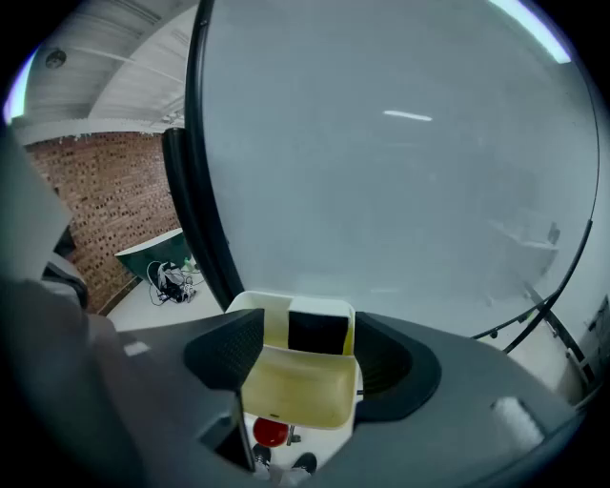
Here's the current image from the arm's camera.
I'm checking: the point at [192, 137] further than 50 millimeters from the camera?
Yes.

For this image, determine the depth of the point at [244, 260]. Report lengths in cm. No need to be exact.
It's 11 centimeters away.

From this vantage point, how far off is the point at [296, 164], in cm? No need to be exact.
The depth is 7 centimeters.

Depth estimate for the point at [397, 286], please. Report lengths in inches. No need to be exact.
That's 4 inches.

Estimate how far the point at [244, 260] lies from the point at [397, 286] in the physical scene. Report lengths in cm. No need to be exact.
I'd say 12 centimeters.

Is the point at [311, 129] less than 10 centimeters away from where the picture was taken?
Yes.

